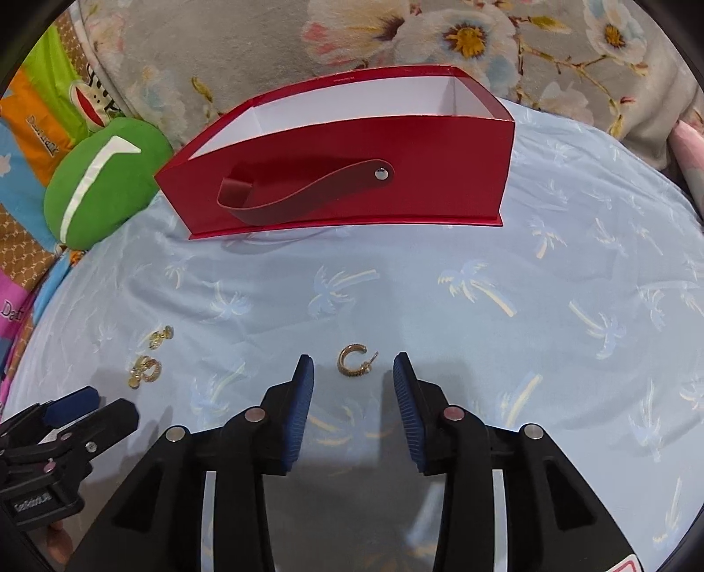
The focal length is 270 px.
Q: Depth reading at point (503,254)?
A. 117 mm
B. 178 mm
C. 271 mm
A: B. 178 mm
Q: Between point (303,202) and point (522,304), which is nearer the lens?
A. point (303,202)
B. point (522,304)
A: B. point (522,304)
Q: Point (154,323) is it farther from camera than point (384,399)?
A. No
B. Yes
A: B. Yes
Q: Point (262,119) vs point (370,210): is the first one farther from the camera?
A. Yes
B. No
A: A. Yes
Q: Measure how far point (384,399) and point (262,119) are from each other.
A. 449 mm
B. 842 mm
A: A. 449 mm
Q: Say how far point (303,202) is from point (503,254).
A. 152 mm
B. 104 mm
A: A. 152 mm
